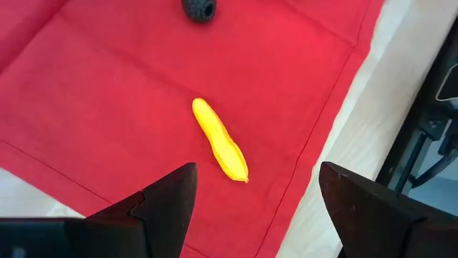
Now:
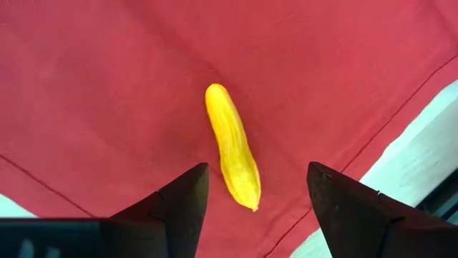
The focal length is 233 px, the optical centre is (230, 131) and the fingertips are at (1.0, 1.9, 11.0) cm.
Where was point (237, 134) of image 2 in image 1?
[219, 128]
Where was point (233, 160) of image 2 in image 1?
[220, 146]
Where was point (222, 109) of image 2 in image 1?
[205, 113]
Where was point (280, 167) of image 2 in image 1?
[258, 148]
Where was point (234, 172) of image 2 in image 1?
[223, 155]
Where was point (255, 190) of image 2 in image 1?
[243, 166]
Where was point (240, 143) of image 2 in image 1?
[222, 133]
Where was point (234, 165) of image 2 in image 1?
[222, 150]
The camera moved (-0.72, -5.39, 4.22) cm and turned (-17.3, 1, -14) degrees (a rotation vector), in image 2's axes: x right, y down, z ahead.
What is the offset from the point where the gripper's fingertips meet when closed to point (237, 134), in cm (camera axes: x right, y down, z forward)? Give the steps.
Same point in image 1: (219, 128)
Lens distortion: small
Corrected for the turn = (219, 128) rotated by (17.3, -1, 14) degrees = (224, 53)
Disparity in y = 53 - 134 = -81 px
Pixels from centre = 53 - 131 = -78 px
Depth = (focal length * move down - pixels from centre * move ahead) / disparity = (233 * (-5.39) - (-78) * 4.22) / (-81) = (-1255.87 - (-329.16)) / (-81) = -926.71 / (-81) = 11.4 cm
Right of the camera = (x - centre x) * depth / focal length = (237 - 230) * 11.4 / 233 = 0.3 cm
Down from the camera = (y - centre y) * depth / focal length = (134 - 131) * 11.4 / 233 = 0.1 cm
From the fingertips = (right, down, depth) - fingertips = (0.3, 0.1, 11.4) - (1.0, 1.9, 11.0) = (-0.7, -1.8, 0.4) cm
If I closed now, would that point be between the fingertips? maybe
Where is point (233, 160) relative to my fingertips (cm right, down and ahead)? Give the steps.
Same point in image 1: (220, 146)
Lens distortion: small
Corrected for the turn = (220, 146) rotated by (17.3, -1, 14) degrees = (221, 72)
Disparity in y = 72 - 160 = -88 px
Pixels from centre = 72 - 131 = -59 px
Depth = (focal length * move down - pixels from centre * move ahead) / disparity = (233 * (-5.39) - (-59) * 4.22) / (-88) = (-1255.87 - (-248.98)) / (-88) = -1006.89 / (-88) = 11.4 cm
Right of the camera = (x - centre x) * depth / focal length = (233 - 230) * 11.4 / 233 = 0.1 cm
Down from the camera = (y - centre y) * depth / focal length = (160 - 131) * 11.4 / 233 = 1.4 cm
From the fingertips = (right, down, depth) - fingertips = (0.1, 1.4, 11.4) - (1.0, 1.9, 11.0) = (-0.9, -0.5, 0.4) cm
If I closed now, would that point be between the fingertips? maybe
